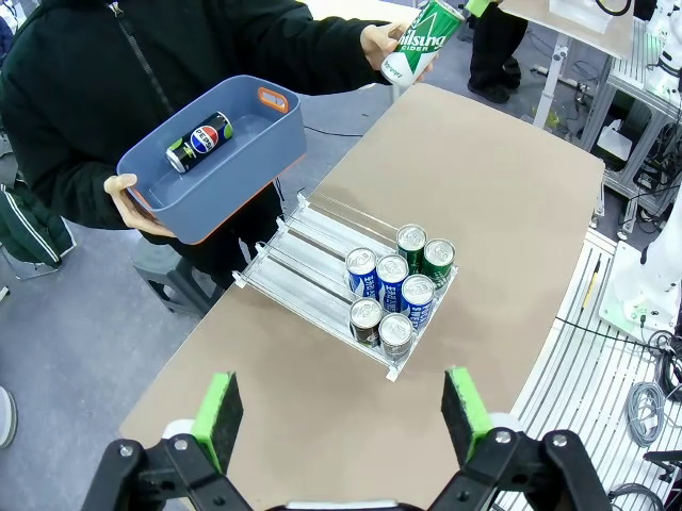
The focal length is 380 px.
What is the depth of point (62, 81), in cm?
46.6
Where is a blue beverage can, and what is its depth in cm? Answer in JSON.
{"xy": [360, 261], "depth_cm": 61.8}
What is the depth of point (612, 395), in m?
0.685
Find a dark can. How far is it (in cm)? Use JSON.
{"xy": [214, 132], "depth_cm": 59.2}
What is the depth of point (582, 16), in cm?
117.9
